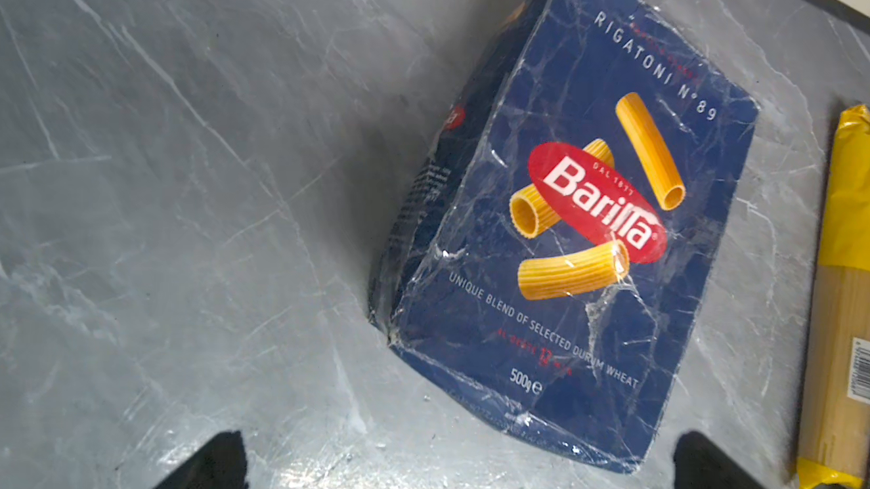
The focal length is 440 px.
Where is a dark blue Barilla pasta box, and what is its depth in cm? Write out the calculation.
Location: (542, 272)
Endpoints: (487, 421), (655, 12)
Span in pixels = √((655 - 487)² + (421 - 12)²) = 442 px
True span ≈ 20.5 cm
Distance from the camera = focal length × true span / span in pixels = 440 × 20.5 / 442 = 20.4 cm
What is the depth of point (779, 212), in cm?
33.1
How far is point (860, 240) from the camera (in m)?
0.31
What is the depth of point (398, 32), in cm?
25.9
